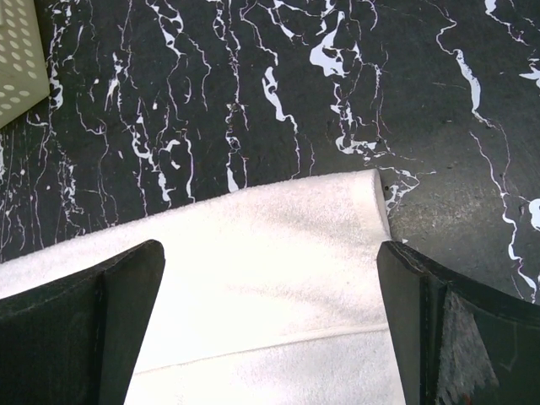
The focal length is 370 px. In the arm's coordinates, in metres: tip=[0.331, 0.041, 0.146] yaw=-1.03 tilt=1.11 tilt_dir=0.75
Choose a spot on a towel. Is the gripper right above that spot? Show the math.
Towel: pixel (267, 332)
Where the gripper would land: (340, 259)
Offset right in the picture ≈ -0.062 m
Offset up in the picture ≈ -0.054 m
Picture right, in the arm's axes = (cos(yaw), sin(yaw)) = (cos(-1.03), sin(-1.03)) = (0.515, -0.857)
Picture up, in the arm's axes = (-sin(yaw), cos(yaw)) = (0.857, 0.515)
Move = offset right * picture right + offset up * picture up = -0.062 * (0.515, -0.857) + (-0.054) * (0.857, 0.515) = (-0.078, 0.025) m
New position = tip + move = (0.331, 0.041) + (-0.078, 0.025) = (0.253, 0.066) m
Distance to move = sqrt((-0.078)^2 + 0.025^2) = 0.082 m
Lined up (within 0.02 m)? 0.082 >= 0.02, so no
